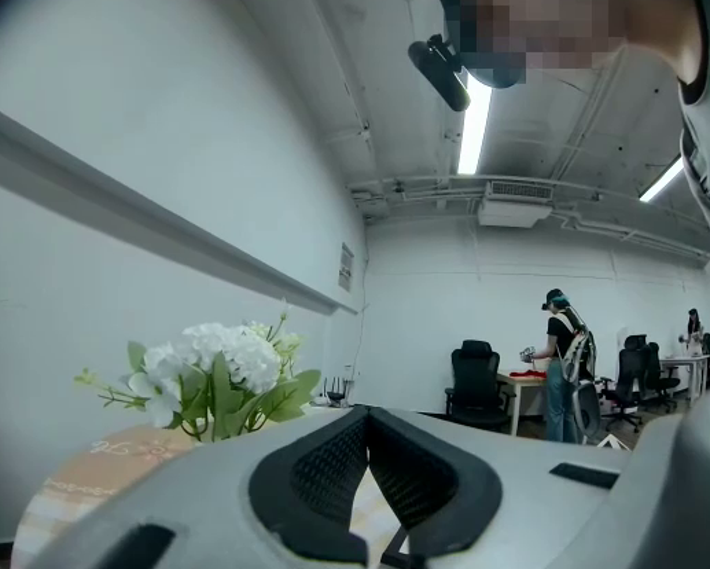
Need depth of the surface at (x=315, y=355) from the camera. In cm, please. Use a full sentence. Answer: From the viewpoint of this photo, the surface at (x=315, y=355) is 204.7 cm away.
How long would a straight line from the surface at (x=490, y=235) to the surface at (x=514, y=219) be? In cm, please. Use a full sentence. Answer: The surface at (x=490, y=235) and the surface at (x=514, y=219) sit about 42.0 cm from each other.
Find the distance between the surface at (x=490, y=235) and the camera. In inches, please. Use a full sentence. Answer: Along the camera's viewing axis, the surface at (x=490, y=235) is 104.9 in out.
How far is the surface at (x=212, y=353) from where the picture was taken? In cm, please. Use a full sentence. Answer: The range from the camera to the surface at (x=212, y=353) is 12.4 cm.
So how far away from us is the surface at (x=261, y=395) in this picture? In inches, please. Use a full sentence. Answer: The surface at (x=261, y=395) sits 5.6 in from the camera.
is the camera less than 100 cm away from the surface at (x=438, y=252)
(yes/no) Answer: No
